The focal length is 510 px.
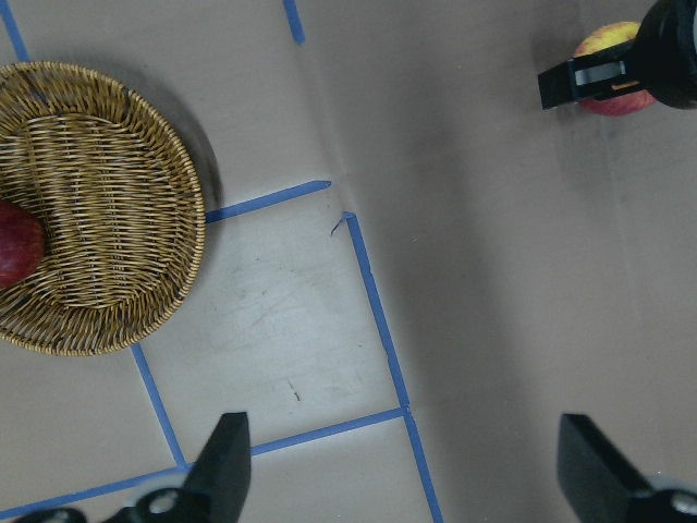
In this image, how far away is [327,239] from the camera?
0.474m

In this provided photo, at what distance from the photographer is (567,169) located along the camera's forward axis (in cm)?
45.9

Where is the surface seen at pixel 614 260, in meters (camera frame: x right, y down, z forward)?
(0.241, 0.000, 0.477)

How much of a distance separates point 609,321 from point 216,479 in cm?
46.9

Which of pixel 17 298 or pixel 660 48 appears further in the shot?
pixel 17 298

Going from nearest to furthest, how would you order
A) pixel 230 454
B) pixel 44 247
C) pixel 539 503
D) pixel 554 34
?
pixel 230 454 → pixel 554 34 → pixel 44 247 → pixel 539 503

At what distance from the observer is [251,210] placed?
18.43 inches

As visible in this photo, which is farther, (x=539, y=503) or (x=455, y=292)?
(x=539, y=503)

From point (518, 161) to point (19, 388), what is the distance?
533 mm

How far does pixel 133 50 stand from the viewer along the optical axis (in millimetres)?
439

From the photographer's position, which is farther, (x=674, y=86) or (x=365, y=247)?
(x=365, y=247)

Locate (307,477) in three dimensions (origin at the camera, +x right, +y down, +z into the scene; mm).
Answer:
(-52, 224, 525)

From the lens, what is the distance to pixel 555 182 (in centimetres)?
46.1

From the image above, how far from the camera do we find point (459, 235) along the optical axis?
1.549 ft

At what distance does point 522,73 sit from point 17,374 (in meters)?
0.558

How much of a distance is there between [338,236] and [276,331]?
4.38 inches

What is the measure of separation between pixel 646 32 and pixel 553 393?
342 millimetres

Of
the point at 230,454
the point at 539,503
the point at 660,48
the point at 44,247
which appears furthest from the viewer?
the point at 539,503

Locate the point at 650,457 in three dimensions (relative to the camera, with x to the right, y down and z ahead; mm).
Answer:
(300, 201, 518)

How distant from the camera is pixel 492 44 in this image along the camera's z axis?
0.437m

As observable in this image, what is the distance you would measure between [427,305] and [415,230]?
7.4cm

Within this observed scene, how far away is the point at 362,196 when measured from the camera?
0.466m

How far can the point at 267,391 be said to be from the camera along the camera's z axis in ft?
1.660
